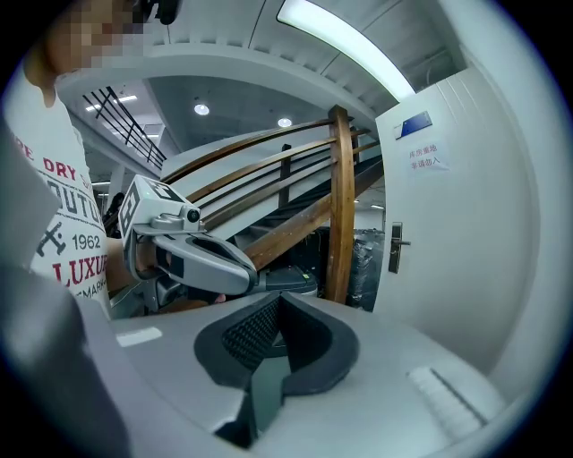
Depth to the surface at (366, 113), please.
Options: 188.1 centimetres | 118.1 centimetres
118.1 centimetres
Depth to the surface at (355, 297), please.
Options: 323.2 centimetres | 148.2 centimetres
148.2 centimetres
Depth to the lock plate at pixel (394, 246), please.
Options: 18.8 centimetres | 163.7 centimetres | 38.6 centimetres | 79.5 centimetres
79.5 centimetres
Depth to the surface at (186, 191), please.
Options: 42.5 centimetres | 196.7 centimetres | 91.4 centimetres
196.7 centimetres
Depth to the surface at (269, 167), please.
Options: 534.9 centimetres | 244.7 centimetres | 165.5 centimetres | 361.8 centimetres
244.7 centimetres
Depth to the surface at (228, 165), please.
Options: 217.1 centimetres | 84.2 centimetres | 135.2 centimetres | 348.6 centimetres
217.1 centimetres
